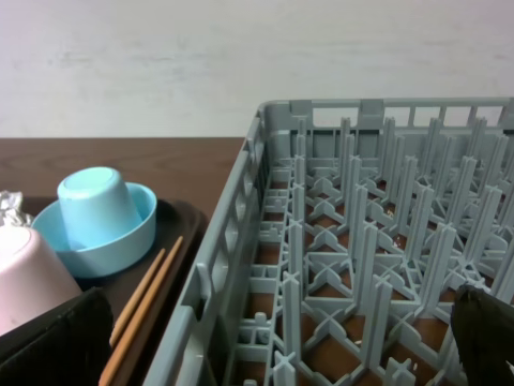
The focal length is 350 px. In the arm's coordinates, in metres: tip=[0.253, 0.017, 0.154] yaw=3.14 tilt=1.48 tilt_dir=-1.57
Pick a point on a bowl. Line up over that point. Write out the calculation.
Bowl: pixel (115, 255)
Going straight down, the gripper lands: below the image
Offset right in the image ≈ -0.162 m
Offset up in the image ≈ 0.191 m
Image right, in the arm's axes = (cos(yaw), sin(yaw)) = (cos(3.14), sin(3.14)) = (-1.000, 0.002)
Image up, in the arm's axes = (-sin(yaw), cos(yaw)) = (-0.002, -1.000)
Move = offset right · image right + offset up · image up = -0.162 · (-1.000, 0.002) + 0.191 · (-0.002, -1.000) = (0.162, -0.191) m
Goal = tip + move = (0.253, 0.017) + (0.162, -0.191) = (0.415, -0.174) m
Length of the move = √(0.162² + (-0.191)²) = 0.250 m
Lined up already (within 0.02 m)? 0.250 ≥ 0.02, so no
